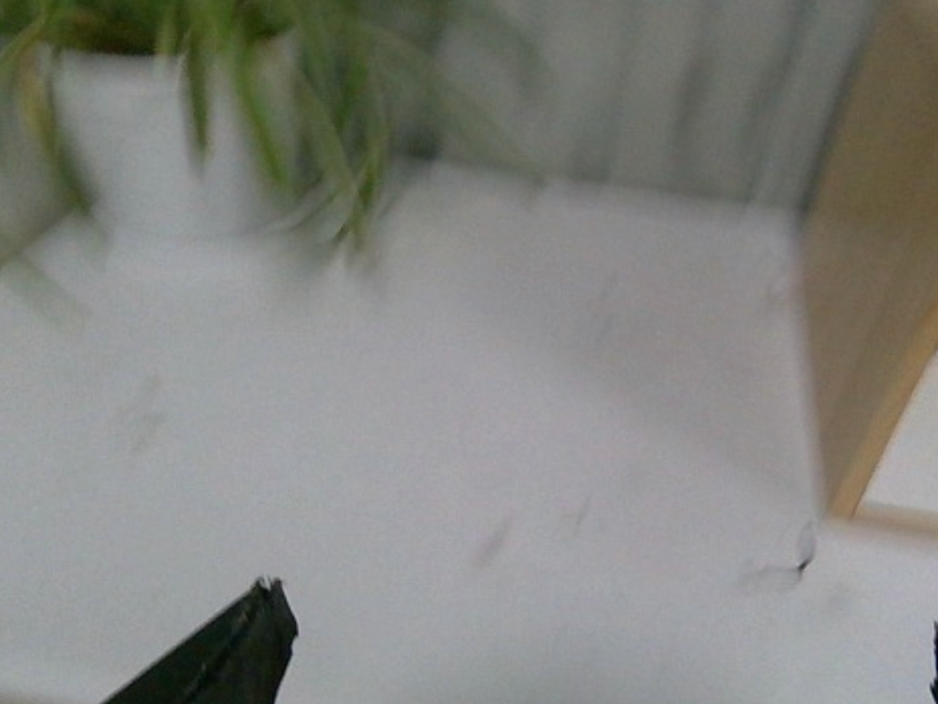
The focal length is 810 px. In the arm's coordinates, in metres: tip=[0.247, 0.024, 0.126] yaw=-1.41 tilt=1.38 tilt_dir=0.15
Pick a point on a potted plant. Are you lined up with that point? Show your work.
Potted plant: pixel (311, 53)
Where the gripper would land, going straight down: below the picture
Offset right in the picture ≈ -0.126 m
Offset up in the picture ≈ 0.406 m
Picture right, in the arm's axes = (cos(yaw), sin(yaw)) = (cos(-1.41), sin(-1.41)) = (0.160, -0.987)
Picture up, in the arm's axes = (-sin(yaw), cos(yaw)) = (0.987, 0.160)
Move = offset right · picture right + offset up · picture up = -0.126 · (0.160, -0.987) + 0.406 · (0.987, 0.160) = (0.381, 0.189) m
Goal = tip + move = (0.247, 0.024) + (0.381, 0.189) = (0.628, 0.213) m
Length of the move = √(0.381² + 0.189²) = 0.425 m
Lined up (within 0.02 m)? 0.425 ≥ 0.02, so no
